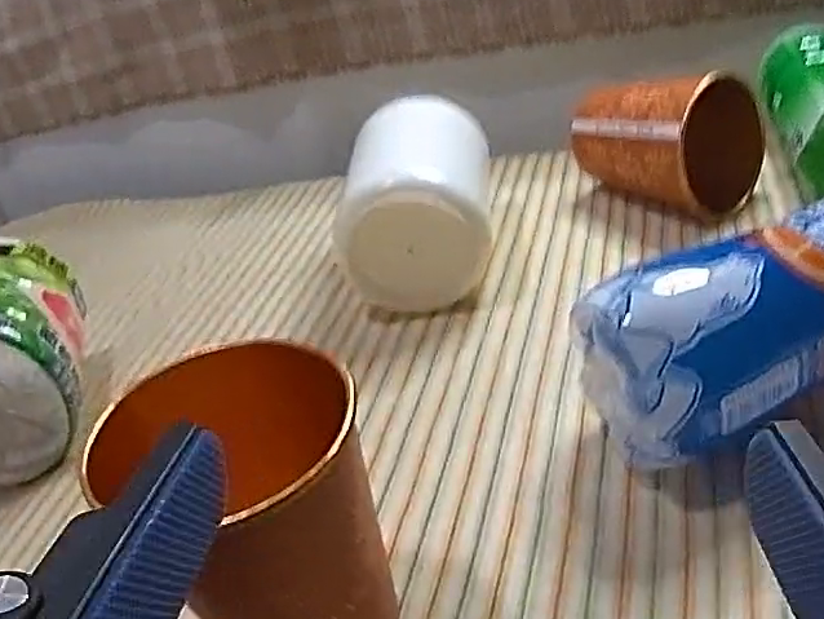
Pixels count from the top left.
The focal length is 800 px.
Input: In a y-up frame laid over the photo, is the y component of the offset vector from the white cup at pixel (411, 217) toward the orange cup at pixel (296, 586) positive or negative?
Output: Negative
Input: Would the white cup at pixel (411, 217) take up more of the picture if it were relocated to the orange cup at pixel (296, 586)'s position?
Output: Yes
Input: Assuming they are the same real size, which would fill less of this camera's frame, the white cup at pixel (411, 217) or the orange cup at pixel (296, 586)?
Output: The white cup
